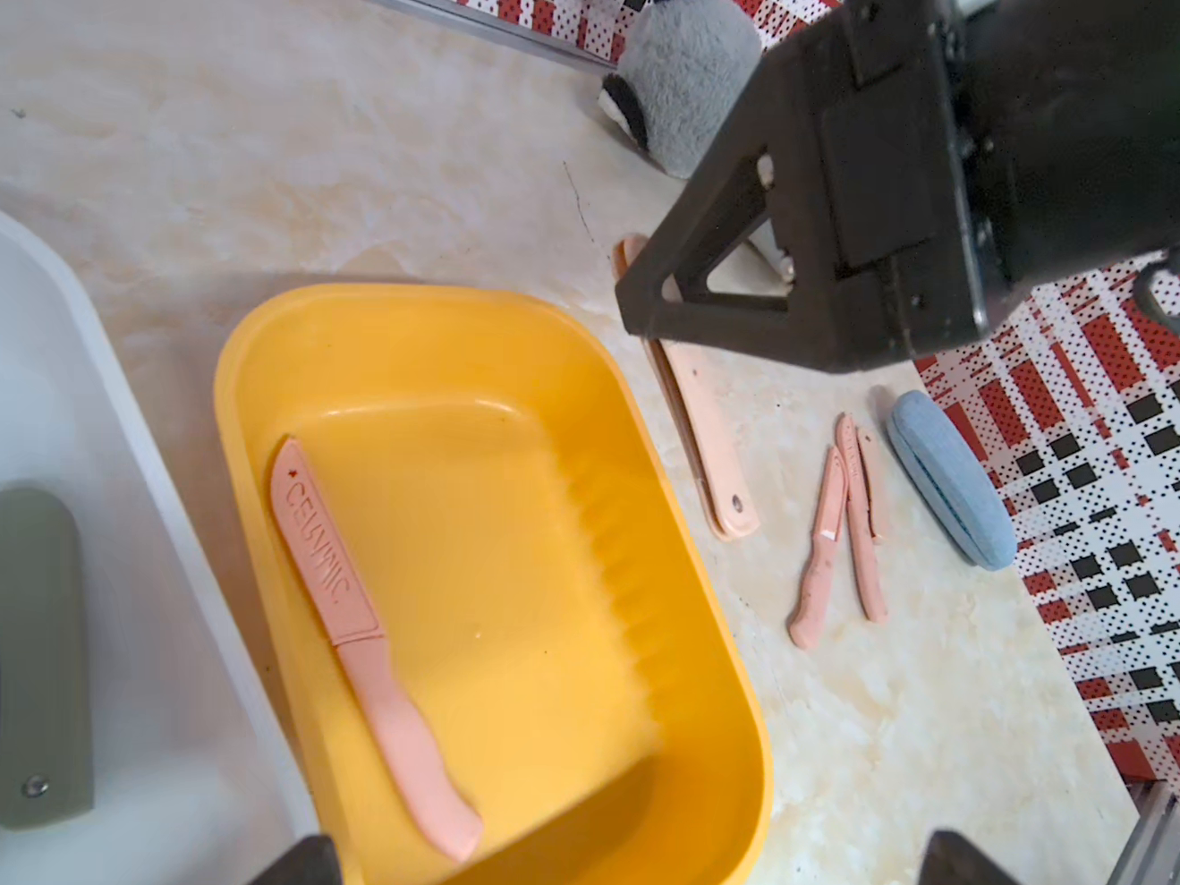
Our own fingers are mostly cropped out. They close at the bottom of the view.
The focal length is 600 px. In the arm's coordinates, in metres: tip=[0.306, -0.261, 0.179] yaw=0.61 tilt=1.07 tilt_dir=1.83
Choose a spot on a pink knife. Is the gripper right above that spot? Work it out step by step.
Pink knife: pixel (448, 822)
Spot straight below the gripper: (383, 873)
Error right in the picture ≈ 0.019 m
Error up in the picture ≈ 0.016 m
Picture right, in the arm's axes = (cos(yaw), sin(yaw)) = (cos(0.61), sin(0.61)) = (0.820, 0.573)
Picture up, in the arm's axes = (-sin(yaw), cos(yaw)) = (-0.573, 0.820)
Move = error right × picture right + error up × picture up = 0.019 × (0.820, 0.573) + 0.016 × (-0.573, 0.820) = (0.006, 0.024) m
Goal = tip + move = (0.306, -0.261) + (0.006, 0.024) = (0.312, -0.237) m
Length of the move = √(0.006² + 0.024²) = 0.025 m
Lined up (within 0.02 m)? 0.025 ≥ 0.02, so no
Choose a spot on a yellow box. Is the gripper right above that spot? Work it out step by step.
Yellow box: pixel (454, 404)
Spot straight below the gripper: (383, 873)
Error right in the picture ≈ -0.002 m
Error up in the picture ≈ 0.193 m
Picture right, in the arm's axes = (cos(yaw), sin(yaw)) = (cos(0.61), sin(0.61)) = (0.820, 0.573)
Picture up, in the arm's axes = (-sin(yaw), cos(yaw)) = (-0.573, 0.820)
Move = error right × picture right + error up × picture up = -0.002 × (0.820, 0.573) + 0.193 × (-0.573, 0.820) = (-0.112, 0.157) m
Goal = tip + move = (0.306, -0.261) + (-0.112, 0.157) = (0.194, -0.104) m
Length of the move = √((-0.112)² + 0.157²) = 0.193 m
Lined up (within 0.02 m)? 0.193 ≥ 0.02, so no
